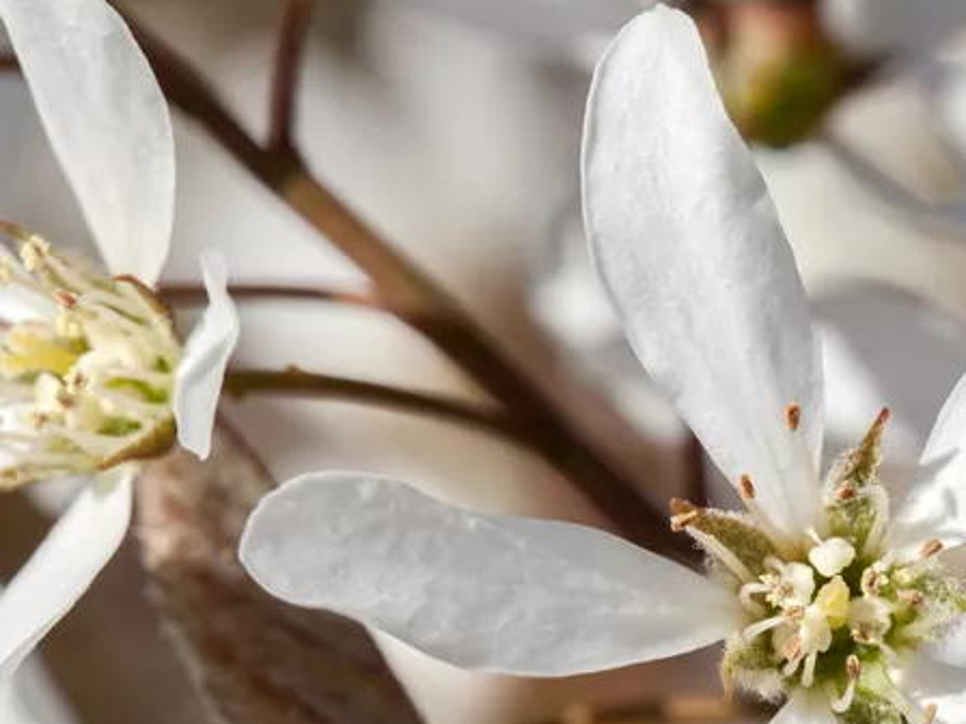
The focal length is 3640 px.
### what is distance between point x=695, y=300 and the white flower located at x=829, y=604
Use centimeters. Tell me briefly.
0.8 centimetres or so.

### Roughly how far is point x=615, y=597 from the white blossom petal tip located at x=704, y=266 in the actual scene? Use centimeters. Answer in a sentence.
My estimate is 0.8 centimetres.

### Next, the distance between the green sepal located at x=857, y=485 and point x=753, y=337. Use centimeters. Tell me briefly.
0.6 centimetres or so.

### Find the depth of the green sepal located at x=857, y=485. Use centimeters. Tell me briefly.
About 8.9 centimetres.

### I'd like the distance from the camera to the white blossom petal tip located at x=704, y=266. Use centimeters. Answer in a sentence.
I'd say 8.3 centimetres.

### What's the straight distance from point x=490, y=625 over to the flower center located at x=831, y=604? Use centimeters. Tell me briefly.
Approximately 1.0 centimetres.

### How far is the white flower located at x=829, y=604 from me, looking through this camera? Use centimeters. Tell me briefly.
Maybe 8.7 centimetres.

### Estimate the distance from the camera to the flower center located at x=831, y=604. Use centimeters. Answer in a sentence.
It's about 8.7 centimetres away.

